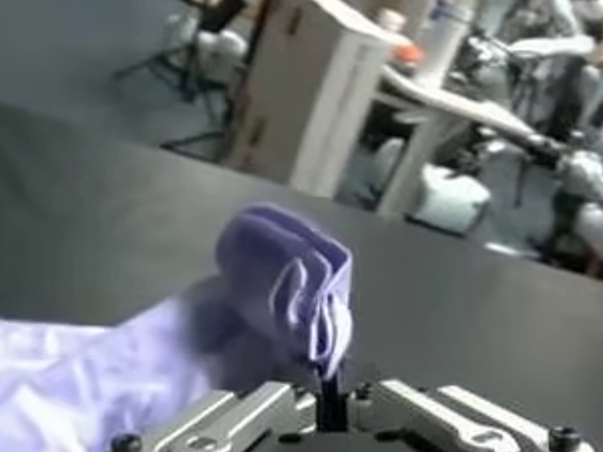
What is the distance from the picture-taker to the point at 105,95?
3075mm

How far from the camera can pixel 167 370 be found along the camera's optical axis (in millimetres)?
333

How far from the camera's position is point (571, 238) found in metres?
2.30

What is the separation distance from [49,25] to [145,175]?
11.650ft

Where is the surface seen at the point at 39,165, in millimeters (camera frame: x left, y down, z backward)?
(204, -47, -511)

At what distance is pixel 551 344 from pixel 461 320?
3.65 inches

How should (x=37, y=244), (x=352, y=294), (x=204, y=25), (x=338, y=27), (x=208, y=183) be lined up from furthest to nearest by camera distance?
1. (x=204, y=25)
2. (x=338, y=27)
3. (x=208, y=183)
4. (x=352, y=294)
5. (x=37, y=244)

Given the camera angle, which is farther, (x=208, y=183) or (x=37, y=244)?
(x=208, y=183)

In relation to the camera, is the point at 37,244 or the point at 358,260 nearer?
the point at 37,244

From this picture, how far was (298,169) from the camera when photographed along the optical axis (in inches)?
55.65

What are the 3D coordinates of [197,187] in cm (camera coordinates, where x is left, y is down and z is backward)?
(9.1, -3.4, -58.1)

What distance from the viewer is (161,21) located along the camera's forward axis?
4812mm

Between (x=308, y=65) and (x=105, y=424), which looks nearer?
(x=105, y=424)

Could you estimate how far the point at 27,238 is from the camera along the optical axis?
42.2cm

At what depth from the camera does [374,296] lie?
53.2 cm

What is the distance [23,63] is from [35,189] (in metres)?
2.88

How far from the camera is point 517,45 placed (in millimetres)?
2657

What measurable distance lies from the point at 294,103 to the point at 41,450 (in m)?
1.28

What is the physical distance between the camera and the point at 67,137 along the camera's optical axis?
0.57 metres

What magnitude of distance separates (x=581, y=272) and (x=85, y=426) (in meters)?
2.20

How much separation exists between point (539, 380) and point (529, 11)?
8.702ft

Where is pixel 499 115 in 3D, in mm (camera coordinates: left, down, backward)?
(-470, -263, -1566)

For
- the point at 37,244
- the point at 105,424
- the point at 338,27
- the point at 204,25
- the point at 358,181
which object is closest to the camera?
the point at 105,424
